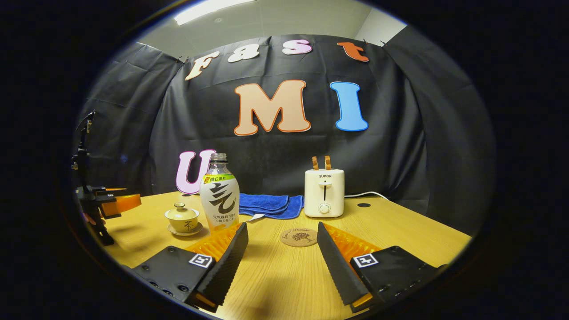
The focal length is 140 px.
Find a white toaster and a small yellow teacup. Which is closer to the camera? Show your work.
White toaster: pixel (324, 192), depth ≈ 39.3 cm
Small yellow teacup: pixel (182, 219), depth ≈ 21.7 cm
Depths: 21.7 < 39.3
Answer: small yellow teacup
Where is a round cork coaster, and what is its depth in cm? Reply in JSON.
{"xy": [299, 237], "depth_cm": 28.4}
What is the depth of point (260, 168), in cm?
68.2
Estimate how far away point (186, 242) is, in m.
0.204
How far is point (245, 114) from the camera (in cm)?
67.1
